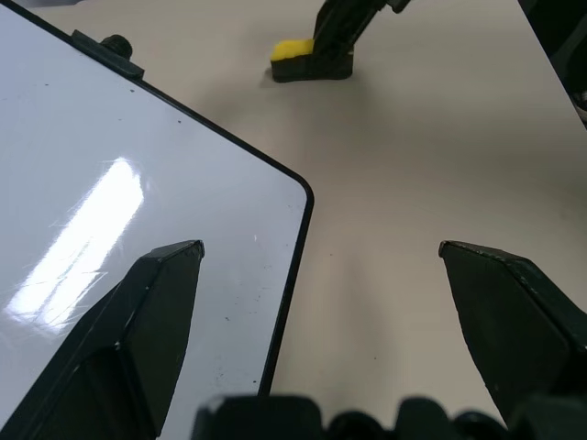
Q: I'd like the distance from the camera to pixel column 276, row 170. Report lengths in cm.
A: 18.8 centimeters
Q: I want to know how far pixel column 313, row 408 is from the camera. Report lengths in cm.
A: 5.4 centimeters
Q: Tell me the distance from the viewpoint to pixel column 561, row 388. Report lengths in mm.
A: 62 millimeters
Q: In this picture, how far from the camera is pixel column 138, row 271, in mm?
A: 73 millimeters
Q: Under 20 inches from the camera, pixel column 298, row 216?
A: Yes
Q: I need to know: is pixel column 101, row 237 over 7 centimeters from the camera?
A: Yes
